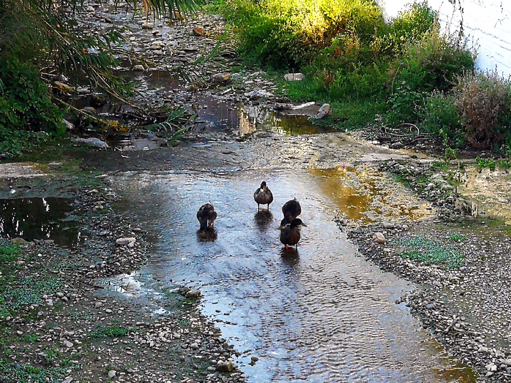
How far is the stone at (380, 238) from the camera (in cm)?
720.3
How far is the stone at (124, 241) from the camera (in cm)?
713.3
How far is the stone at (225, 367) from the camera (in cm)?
493.4
